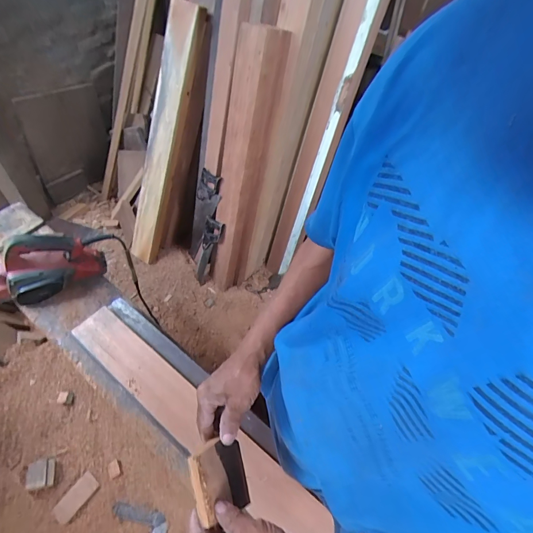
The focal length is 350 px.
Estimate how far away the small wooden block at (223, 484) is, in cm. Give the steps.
Endpoints: (204, 445), (218, 525)
Actual size ≈ 10.3 cm
Size in the image = √((218 - 204)² + (525 - 445)²) = 81 px
Distance = focal length × actual size / size in the image = 350 × 10.3 / 81 = 44.5 cm
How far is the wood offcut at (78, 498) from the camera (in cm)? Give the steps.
Endpoints: (94, 477), (56, 520)
Actual size ≈ 13.8 cm
Size in the image = √((94 - 56)² + (520 - 477)²) = 57 px
Distance = focal length × actual size / size in the image = 350 × 13.8 / 57 = 84.7 cm
